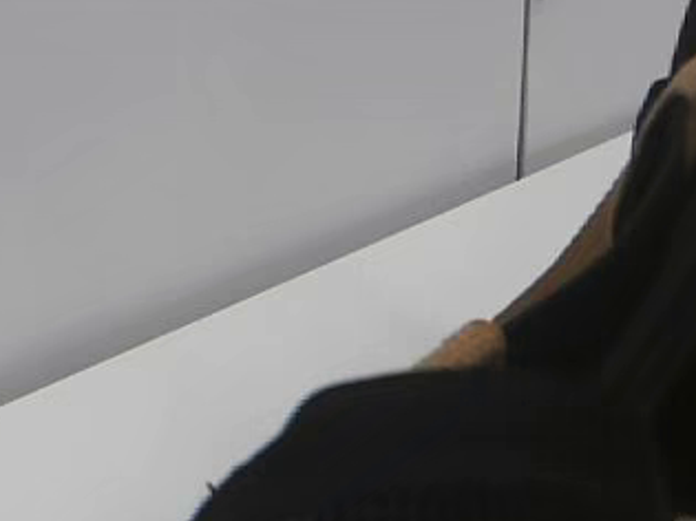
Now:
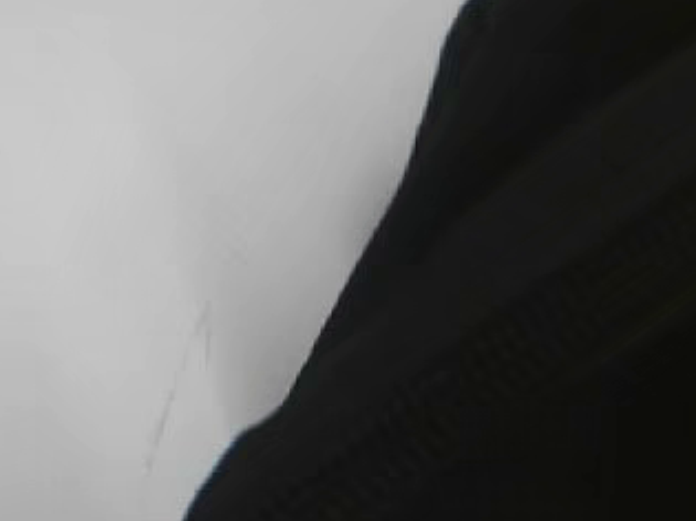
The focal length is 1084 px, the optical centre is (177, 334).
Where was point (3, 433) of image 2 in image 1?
out of view
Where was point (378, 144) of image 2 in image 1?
out of view
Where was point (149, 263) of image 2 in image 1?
out of view
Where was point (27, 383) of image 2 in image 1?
out of view
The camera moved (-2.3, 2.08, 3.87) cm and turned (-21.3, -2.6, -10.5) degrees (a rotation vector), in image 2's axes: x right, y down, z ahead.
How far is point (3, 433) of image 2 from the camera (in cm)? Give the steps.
Match in image 1: out of view, so can't triangulate
Estimated depth ≈ 29.3 cm
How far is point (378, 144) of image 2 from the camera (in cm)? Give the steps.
Match in image 1: out of view, so can't triangulate
Estimated depth ≈ 34.1 cm
